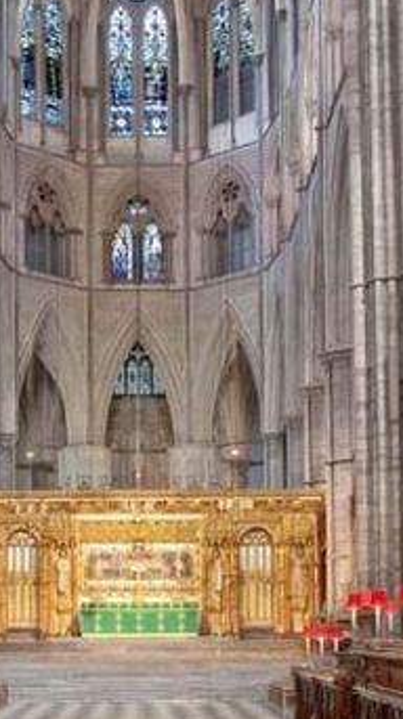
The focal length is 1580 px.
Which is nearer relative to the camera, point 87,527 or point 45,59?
point 87,527

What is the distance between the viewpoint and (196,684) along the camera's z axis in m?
22.1

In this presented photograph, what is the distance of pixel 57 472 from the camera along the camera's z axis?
49.1 meters

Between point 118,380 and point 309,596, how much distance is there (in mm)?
18875

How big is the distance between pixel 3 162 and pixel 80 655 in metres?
22.8

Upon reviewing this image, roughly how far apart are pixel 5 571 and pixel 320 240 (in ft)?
33.2

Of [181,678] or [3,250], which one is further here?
[3,250]

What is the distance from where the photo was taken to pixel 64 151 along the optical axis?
164ft

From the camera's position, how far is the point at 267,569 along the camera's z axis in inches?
1290

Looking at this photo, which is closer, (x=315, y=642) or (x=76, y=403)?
(x=315, y=642)

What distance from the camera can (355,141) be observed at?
27850 millimetres

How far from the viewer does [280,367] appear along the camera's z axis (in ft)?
146

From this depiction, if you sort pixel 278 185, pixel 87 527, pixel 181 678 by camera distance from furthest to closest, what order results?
pixel 278 185 > pixel 87 527 > pixel 181 678

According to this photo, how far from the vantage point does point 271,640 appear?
29.8 metres

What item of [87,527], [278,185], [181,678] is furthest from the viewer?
[278,185]

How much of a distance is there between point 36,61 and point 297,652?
27621mm

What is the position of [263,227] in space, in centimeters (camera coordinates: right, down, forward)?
(183, -392, 4704)

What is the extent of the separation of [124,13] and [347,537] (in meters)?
25.7

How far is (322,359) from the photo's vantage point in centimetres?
3419

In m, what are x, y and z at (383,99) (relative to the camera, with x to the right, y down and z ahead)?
(3.07, -4.40, 26.95)

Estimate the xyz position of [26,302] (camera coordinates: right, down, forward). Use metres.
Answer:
(-5.29, -1.71, 47.49)

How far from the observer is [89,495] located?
32600mm

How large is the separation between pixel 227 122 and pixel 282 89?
6088 mm
